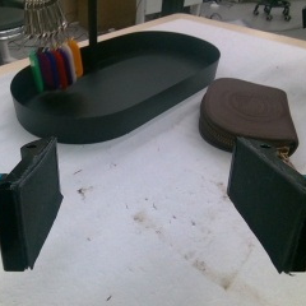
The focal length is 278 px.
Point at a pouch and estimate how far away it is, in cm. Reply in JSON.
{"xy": [249, 115], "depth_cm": 25.8}
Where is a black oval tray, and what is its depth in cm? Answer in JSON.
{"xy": [117, 125], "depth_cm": 26.5}
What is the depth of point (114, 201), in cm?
21.3
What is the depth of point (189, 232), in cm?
19.2
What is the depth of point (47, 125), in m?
0.26
